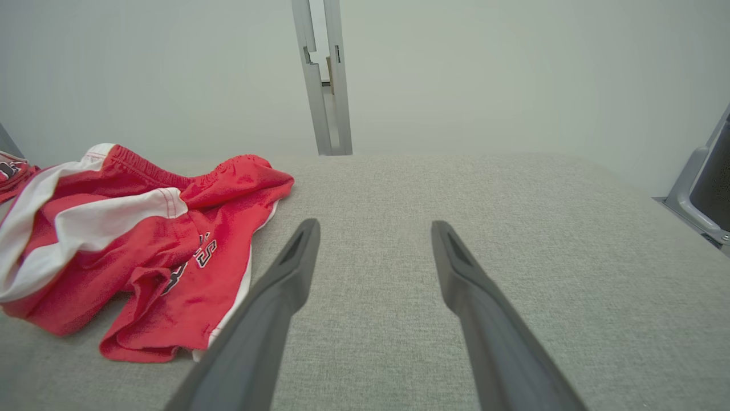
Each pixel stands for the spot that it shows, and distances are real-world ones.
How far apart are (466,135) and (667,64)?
466mm

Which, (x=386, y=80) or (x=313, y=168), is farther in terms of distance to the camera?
(x=386, y=80)

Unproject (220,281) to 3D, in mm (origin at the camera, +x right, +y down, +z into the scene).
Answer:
(-111, 60, 214)

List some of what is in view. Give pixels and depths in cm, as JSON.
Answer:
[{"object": "shorts", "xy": [132, 240], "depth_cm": 22.0}]

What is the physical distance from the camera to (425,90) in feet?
2.171

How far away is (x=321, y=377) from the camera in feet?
0.561

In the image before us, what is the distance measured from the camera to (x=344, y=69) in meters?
0.650

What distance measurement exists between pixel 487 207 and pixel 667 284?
0.497 ft

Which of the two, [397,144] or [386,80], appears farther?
[397,144]

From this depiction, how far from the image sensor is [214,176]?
300 millimetres

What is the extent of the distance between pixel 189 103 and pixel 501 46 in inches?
30.12

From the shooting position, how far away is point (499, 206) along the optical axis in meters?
0.301

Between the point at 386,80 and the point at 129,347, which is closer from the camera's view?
the point at 129,347

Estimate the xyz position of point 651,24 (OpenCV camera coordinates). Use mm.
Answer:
(611, -383, 562)

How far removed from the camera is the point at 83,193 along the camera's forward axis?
21.9cm

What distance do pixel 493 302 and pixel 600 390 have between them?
155 mm

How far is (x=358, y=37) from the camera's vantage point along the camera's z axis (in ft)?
2.008

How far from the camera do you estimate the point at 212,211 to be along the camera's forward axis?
28.2cm
